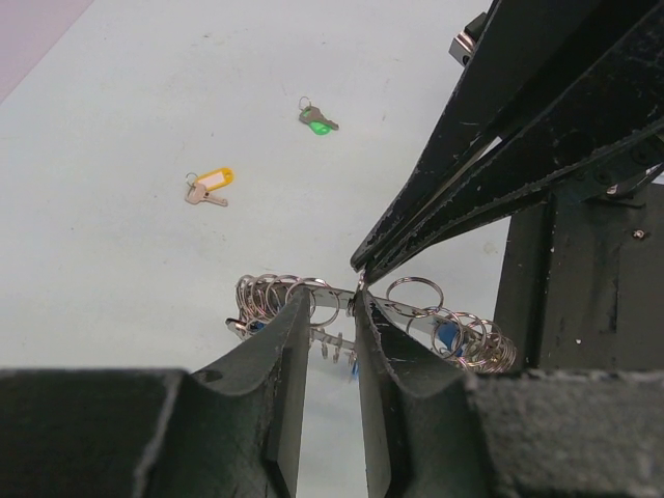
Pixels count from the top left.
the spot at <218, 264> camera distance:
43 centimeters.
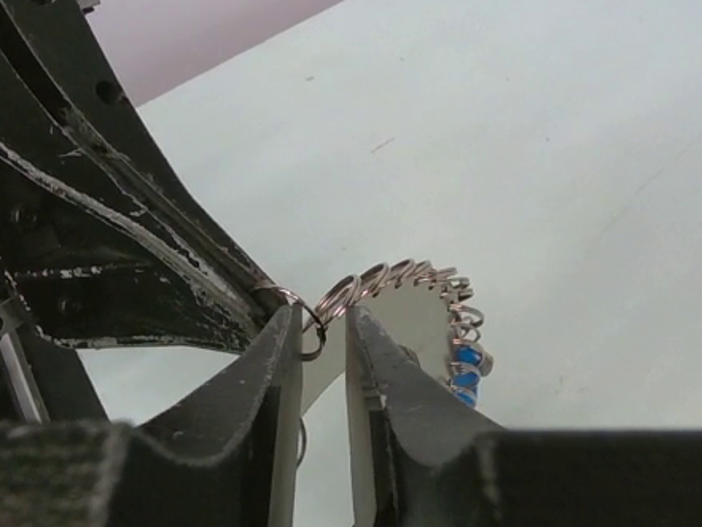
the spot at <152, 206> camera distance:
15 centimeters.
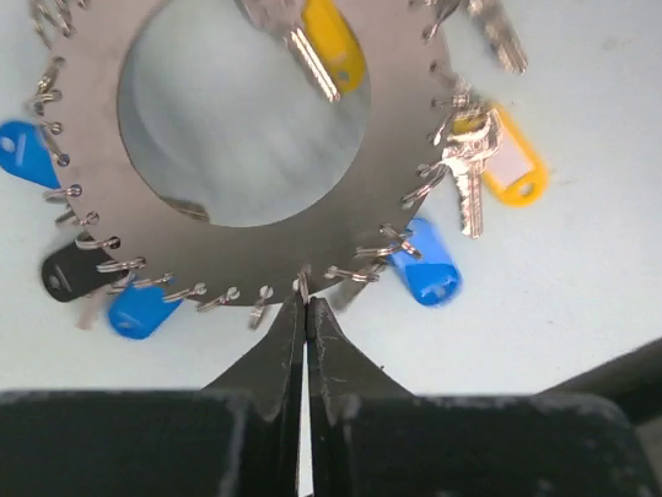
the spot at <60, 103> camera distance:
17 centimeters.
